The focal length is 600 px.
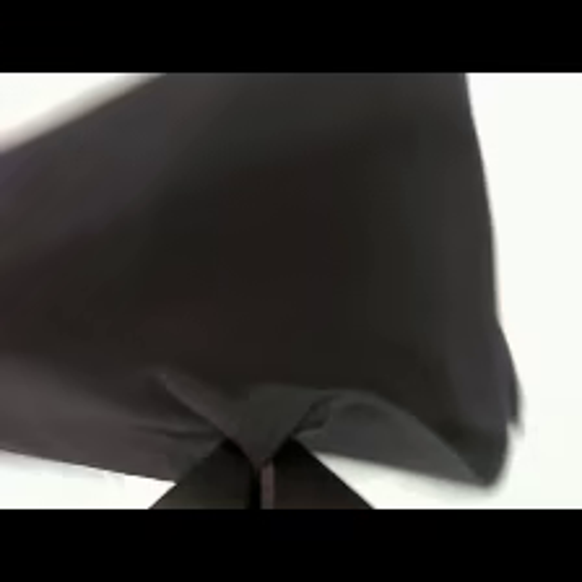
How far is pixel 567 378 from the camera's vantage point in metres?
0.215

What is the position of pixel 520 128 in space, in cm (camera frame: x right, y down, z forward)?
(8.8, -6.4, 19.6)

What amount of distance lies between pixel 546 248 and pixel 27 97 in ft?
0.847

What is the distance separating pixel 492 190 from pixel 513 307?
0.043 metres

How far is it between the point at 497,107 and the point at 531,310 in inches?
2.80

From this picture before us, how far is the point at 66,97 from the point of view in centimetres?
29.6

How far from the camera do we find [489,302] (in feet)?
0.735

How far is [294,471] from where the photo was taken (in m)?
0.151

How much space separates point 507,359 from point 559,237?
0.050 metres

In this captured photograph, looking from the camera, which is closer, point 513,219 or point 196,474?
point 196,474

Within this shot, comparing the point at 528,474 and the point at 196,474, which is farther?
the point at 528,474

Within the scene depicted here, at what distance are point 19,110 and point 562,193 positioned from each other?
26.4 centimetres

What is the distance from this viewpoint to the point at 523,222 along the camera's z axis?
205mm

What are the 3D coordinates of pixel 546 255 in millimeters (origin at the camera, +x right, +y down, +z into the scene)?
(101, -23, 205)

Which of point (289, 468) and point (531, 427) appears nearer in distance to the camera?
point (289, 468)

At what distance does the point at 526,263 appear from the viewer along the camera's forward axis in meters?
0.209

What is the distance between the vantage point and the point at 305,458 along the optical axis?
0.160 metres

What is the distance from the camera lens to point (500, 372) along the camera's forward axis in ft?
0.750

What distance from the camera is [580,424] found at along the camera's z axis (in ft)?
0.714

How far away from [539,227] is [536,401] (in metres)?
0.066

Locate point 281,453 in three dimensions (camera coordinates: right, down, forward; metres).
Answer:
(0.008, 0.036, 0.165)
